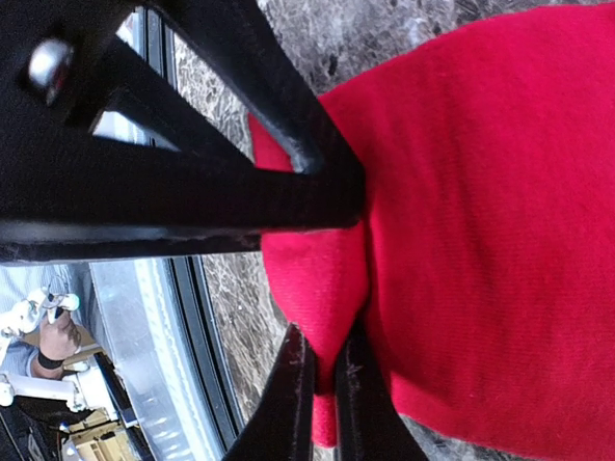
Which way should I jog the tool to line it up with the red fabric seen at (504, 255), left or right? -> My answer: right.
